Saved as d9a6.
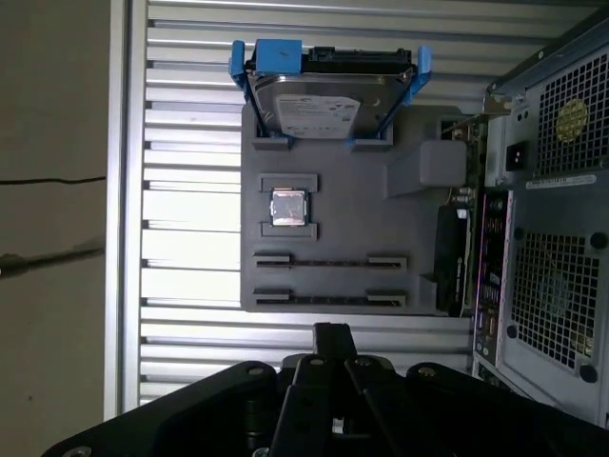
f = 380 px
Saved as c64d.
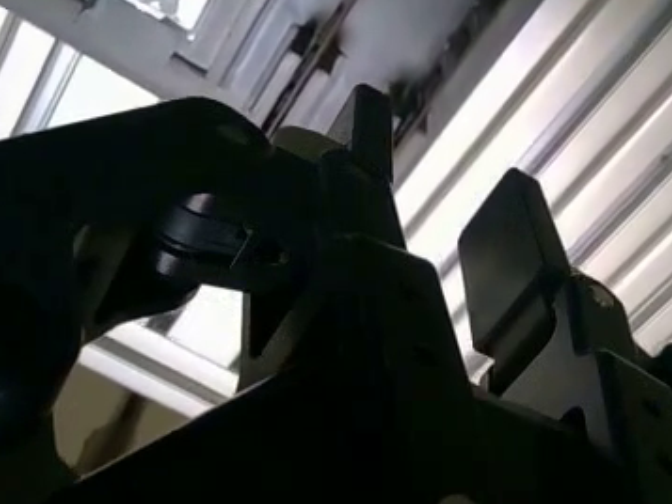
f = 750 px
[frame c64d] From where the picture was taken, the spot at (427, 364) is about 3.1 inches away.
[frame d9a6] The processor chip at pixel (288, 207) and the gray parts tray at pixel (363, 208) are 2.9 inches apart.
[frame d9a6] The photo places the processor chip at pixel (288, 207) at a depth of 14.0 inches.
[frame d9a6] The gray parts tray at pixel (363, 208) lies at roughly 14.5 inches from the camera.
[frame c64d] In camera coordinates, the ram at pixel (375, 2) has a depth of 9.1 inches.
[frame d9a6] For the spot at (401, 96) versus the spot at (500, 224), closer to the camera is the spot at (401, 96).
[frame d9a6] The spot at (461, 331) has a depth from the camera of 15.1 inches.
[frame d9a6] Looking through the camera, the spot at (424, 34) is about 14.6 inches away.
